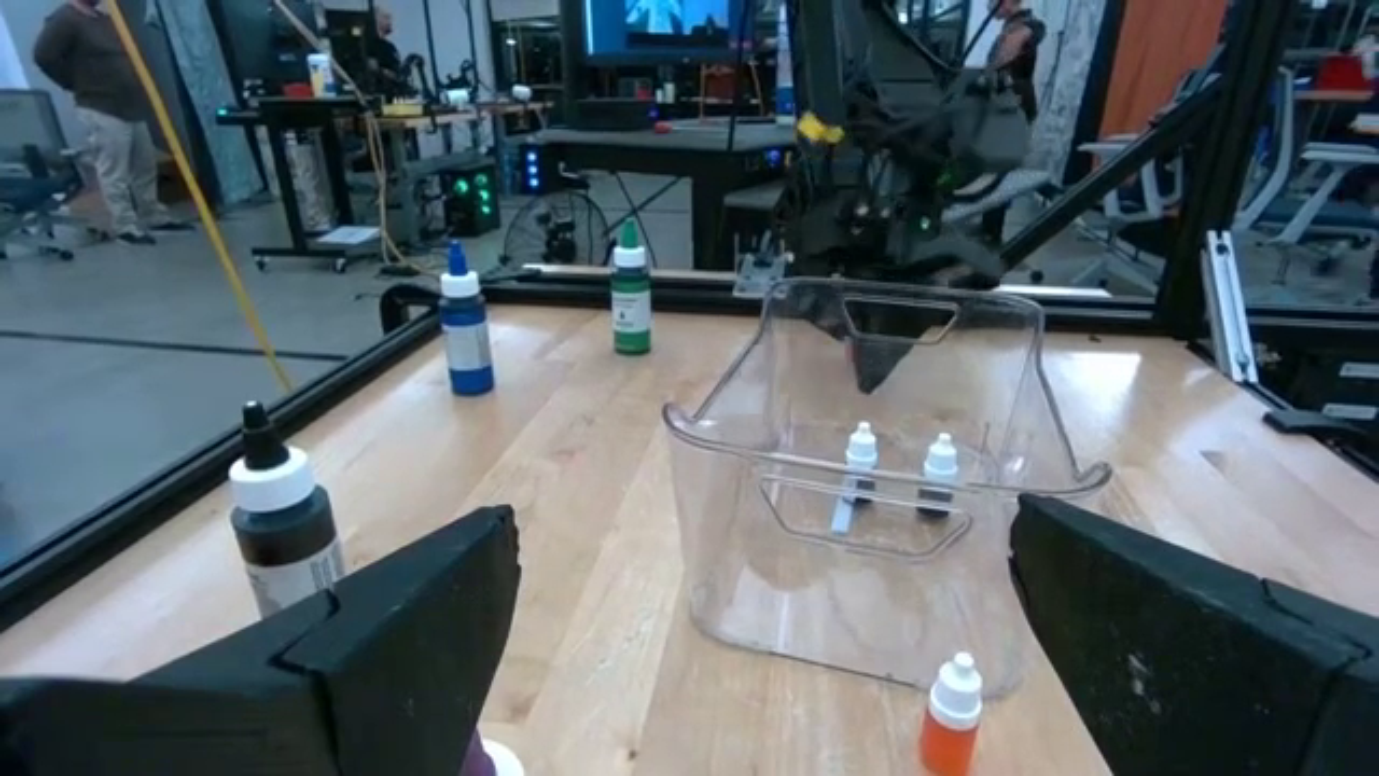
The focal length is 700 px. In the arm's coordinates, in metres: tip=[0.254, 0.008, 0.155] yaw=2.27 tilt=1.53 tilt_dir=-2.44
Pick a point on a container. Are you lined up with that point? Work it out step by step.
Container: at (869, 602)
Spot straight below the gripper: below the image
Gap right in the image ≈ 0.062 m
Gap up in the image ≈ 0.135 m
Image right, in the arm's axes = (cos(yaw), sin(yaw)) = (cos(2.27), sin(2.27)) = (-0.644, 0.765)
Image up, in the arm's axes = (-sin(yaw), cos(yaw)) = (-0.765, -0.644)
Move = gap right × image right + gap up × image up = 0.062 × (-0.644, 0.765) + 0.135 × (-0.765, -0.644) = (-0.143, -0.040) m
Goal = tip + move = (0.254, 0.008) + (-0.143, -0.040) = (0.111, -0.032) m
Distance to move = √((-0.143)² + (-0.040)²) = 0.148 m
Lined up (within 0.02 m)? 0.148 ≥ 0.02, so no
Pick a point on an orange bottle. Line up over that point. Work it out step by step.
Orange bottle: at (955, 693)
Spot straight below the gripper: below the image
Gap right in the image ≈ 0.079 m
Gap up in the image ≈ 0.084 m
Image right, in the arm's axes = (cos(yaw), sin(yaw)) = (cos(2.27), sin(2.27)) = (-0.644, 0.765)
Image up, in the arm's axes = (-sin(yaw), cos(yaw)) = (-0.765, -0.644)
Move = gap right × image right + gap up × image up = 0.079 × (-0.644, 0.765) + 0.084 × (-0.765, -0.644) = (-0.115, 0.006) m
Goal = tip + move = (0.254, 0.008) + (-0.115, 0.006) = (0.139, 0.014) m
Distance to move = √((-0.115)² + 0.006²) = 0.115 m
Lined up already (within 0.02 m)? 0.115 ≥ 0.02, so no
